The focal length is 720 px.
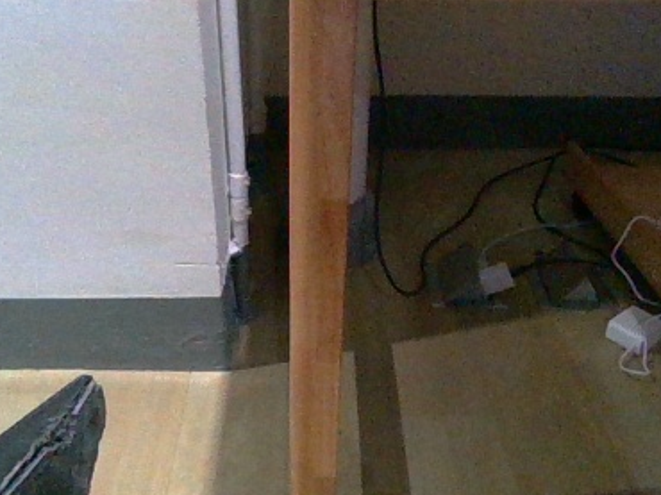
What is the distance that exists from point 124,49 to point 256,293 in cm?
43.9

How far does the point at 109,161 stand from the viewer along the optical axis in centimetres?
74.2

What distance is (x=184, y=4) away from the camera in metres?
0.67

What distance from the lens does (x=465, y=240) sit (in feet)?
3.73

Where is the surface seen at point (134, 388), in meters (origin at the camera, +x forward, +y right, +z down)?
(0.858, -0.237, 0.171)

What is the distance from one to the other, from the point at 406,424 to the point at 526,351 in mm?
214

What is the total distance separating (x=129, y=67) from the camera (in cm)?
69.1

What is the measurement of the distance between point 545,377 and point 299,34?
63.9cm

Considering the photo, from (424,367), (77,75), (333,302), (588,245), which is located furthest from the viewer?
(588,245)

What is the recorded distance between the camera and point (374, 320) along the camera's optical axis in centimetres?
97.0

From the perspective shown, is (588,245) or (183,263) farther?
(588,245)

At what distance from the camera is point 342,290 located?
484 mm

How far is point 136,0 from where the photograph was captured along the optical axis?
0.66 m

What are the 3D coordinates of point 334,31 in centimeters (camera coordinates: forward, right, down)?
(39.0, 0.2, -11.7)

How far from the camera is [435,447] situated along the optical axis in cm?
78.8

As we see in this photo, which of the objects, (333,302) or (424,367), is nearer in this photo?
(333,302)

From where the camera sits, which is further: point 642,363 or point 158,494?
point 642,363

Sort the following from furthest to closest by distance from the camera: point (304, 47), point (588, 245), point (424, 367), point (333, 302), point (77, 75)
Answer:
point (588, 245)
point (424, 367)
point (77, 75)
point (333, 302)
point (304, 47)

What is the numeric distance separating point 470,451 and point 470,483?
4.6 centimetres

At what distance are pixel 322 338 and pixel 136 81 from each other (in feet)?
1.16

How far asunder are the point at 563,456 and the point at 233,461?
14.28 inches

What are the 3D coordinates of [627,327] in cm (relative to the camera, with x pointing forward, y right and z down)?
(94.6, 39.5, 10.7)

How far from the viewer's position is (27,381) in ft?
2.94
